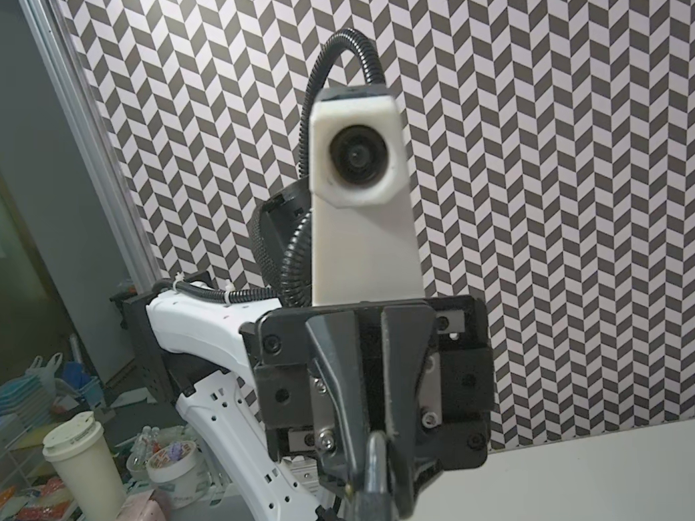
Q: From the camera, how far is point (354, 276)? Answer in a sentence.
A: Point (354, 276) lies at roughly 18.3 centimeters from the camera.
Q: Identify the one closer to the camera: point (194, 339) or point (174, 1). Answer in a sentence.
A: For point (194, 339) versus point (174, 1), closer to the camera is point (194, 339).
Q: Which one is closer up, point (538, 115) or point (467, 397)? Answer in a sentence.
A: Between point (538, 115) and point (467, 397), the lens is nearest to point (467, 397).
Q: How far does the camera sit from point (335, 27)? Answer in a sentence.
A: The z-distance from the camera to point (335, 27) is 63.5 centimeters.
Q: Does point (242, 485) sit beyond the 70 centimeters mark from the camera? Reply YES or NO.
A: NO
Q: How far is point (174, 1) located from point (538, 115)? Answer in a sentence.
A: The distance from point (174, 1) to point (538, 115) is 51.5 centimeters.
